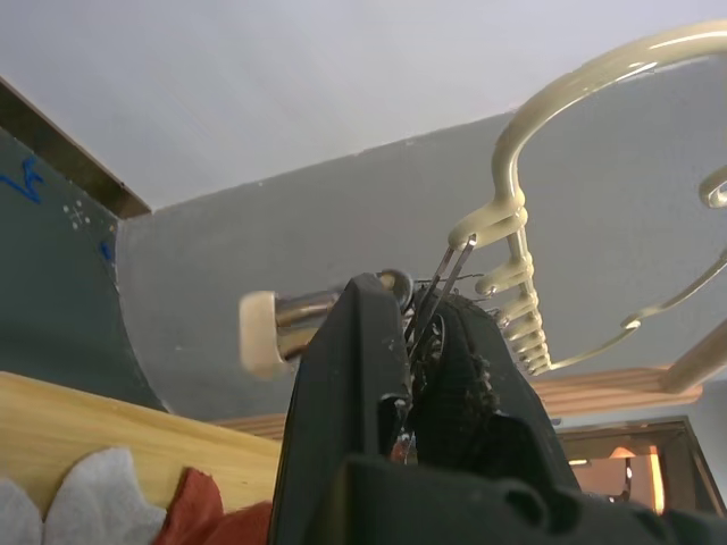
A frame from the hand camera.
[request] In this image, is pixel (92, 432) over 40 cm away from the camera?
[reply] Nope.
[request] Which lies at a shorter distance from the camera: pixel (707, 354) or pixel (512, 365)?
[reply] Pixel (512, 365).
[request] What's the range from the camera to pixel (38, 430)? Round it.
[reply] 22 cm.
[request] Out of pixel (372, 376) and pixel (211, 516), which is closer in?
[reply] Pixel (372, 376).
[request] Find the depth of pixel (465, 388). Round it.
[reply] 7 cm.
[request] distance from pixel (38, 430) to pixel (707, 354)? Round it.
[reply] 52 cm.
